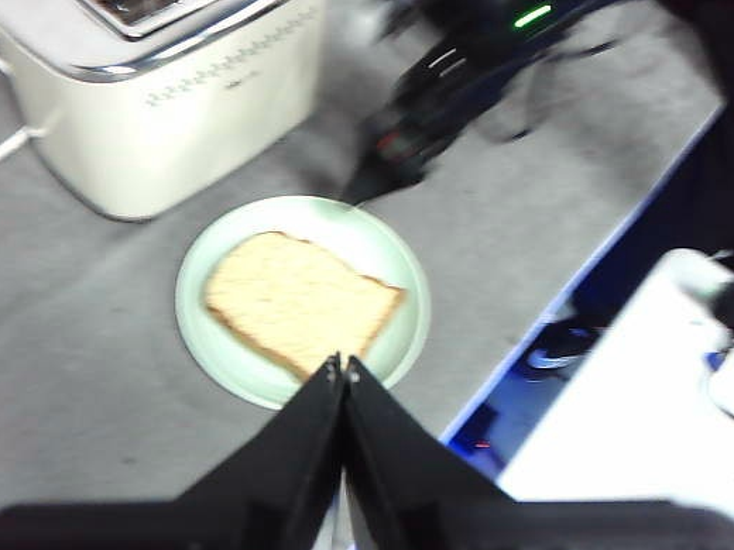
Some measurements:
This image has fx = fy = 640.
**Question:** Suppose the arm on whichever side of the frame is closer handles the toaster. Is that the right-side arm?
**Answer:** no

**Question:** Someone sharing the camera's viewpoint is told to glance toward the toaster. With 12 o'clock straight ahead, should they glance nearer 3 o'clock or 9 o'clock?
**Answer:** 9 o'clock

